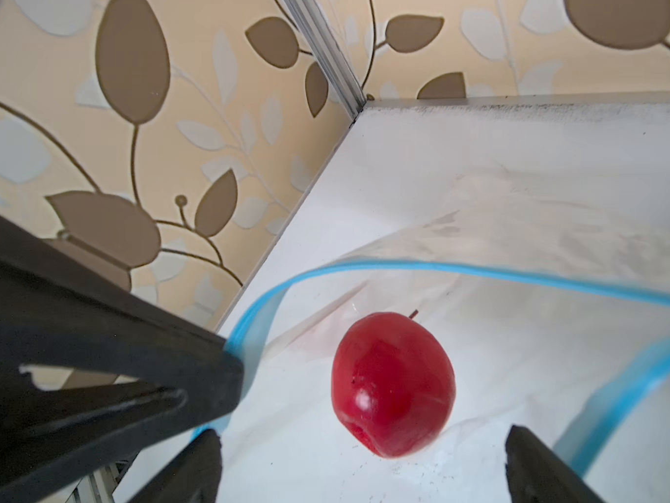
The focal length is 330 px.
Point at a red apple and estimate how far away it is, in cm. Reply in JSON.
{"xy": [392, 370], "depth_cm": 14.7}
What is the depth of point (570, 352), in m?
0.29
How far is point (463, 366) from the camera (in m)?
0.32
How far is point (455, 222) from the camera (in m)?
0.40
